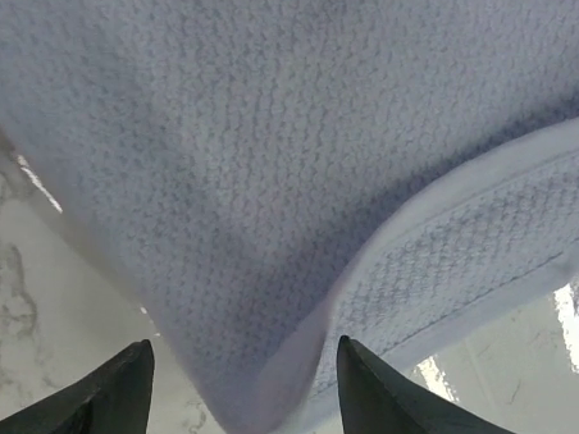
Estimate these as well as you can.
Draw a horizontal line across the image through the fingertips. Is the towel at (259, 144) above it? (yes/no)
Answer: Yes
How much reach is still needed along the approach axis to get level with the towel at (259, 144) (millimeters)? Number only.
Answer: 54
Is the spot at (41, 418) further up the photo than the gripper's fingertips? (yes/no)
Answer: No
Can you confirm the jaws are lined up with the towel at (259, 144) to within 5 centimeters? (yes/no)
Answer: Yes
